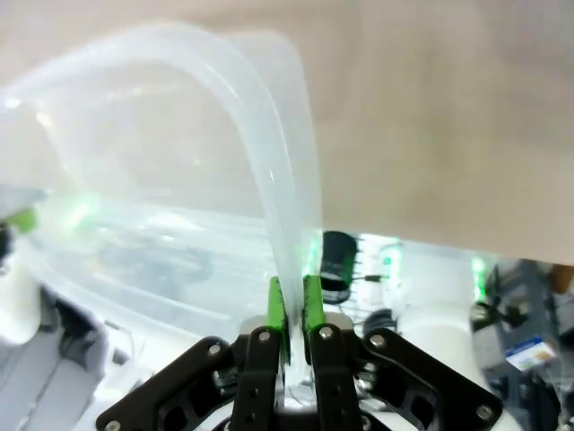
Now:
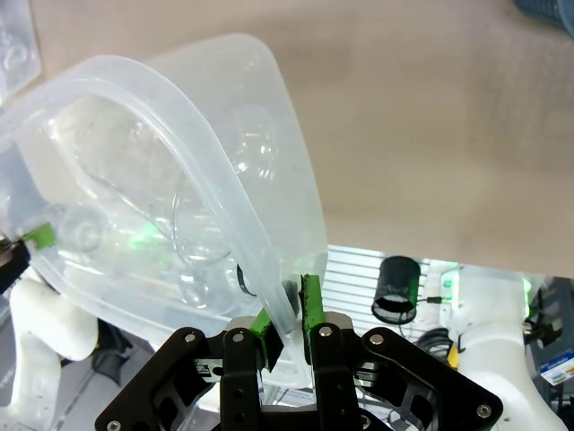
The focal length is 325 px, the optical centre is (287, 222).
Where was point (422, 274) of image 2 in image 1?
[359, 250]
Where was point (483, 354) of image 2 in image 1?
[423, 339]
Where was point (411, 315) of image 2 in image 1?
[347, 294]
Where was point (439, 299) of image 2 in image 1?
[378, 277]
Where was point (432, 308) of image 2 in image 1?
[373, 287]
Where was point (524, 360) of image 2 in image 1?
[470, 347]
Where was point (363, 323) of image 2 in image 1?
hidden
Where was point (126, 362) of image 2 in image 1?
[91, 345]
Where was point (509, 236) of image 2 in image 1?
[444, 208]
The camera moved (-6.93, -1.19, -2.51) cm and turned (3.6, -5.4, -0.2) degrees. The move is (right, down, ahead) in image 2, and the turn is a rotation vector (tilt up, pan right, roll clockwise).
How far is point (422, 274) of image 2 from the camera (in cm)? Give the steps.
In image 1: (359, 250)
Lens distortion: too large to triangulate
Depth: about 54.0 cm
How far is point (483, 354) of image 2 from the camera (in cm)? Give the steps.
In image 1: (423, 339)
Lens distortion: too large to triangulate
Depth: about 36.6 cm
